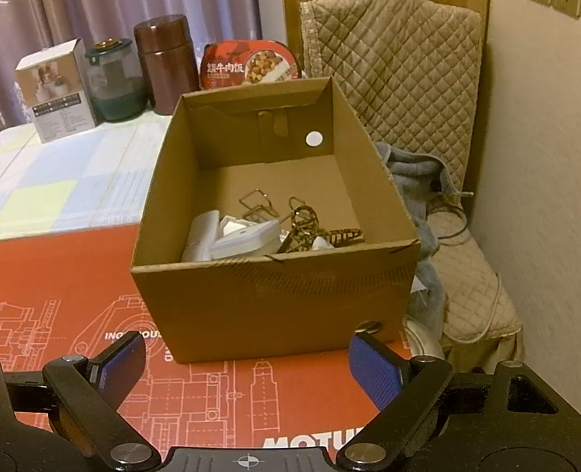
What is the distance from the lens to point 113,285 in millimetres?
439

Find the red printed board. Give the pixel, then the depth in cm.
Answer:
(34, 278), 45.0 cm

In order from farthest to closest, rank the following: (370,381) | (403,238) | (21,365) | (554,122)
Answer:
(554,122) > (21,365) > (403,238) > (370,381)

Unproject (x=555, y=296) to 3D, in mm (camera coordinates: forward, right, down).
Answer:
(736, 590, 128)

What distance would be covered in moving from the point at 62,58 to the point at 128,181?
1.058 ft

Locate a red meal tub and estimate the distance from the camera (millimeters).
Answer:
[248, 66], 719 millimeters

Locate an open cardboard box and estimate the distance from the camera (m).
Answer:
(276, 294), 0.299 m

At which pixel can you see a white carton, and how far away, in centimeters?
(56, 98), 68.2 centimeters

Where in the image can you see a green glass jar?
[114, 82]

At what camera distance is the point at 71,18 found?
1.30 m

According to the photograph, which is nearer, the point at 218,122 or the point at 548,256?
the point at 218,122

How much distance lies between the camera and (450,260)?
2.854 ft

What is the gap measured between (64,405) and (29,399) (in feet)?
0.06

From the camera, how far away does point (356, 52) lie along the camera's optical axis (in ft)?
2.54

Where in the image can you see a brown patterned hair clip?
[342,238]

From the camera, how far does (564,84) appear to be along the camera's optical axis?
61.1cm

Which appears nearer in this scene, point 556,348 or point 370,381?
point 370,381

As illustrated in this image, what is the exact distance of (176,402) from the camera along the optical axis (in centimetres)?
32.9

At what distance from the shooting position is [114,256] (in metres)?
0.47

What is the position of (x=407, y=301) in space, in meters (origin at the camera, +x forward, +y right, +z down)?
(0.322, 0.098, 0.054)

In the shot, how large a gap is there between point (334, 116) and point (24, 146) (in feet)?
2.24

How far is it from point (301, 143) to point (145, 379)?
1.300ft

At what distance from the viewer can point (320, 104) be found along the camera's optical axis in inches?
21.45
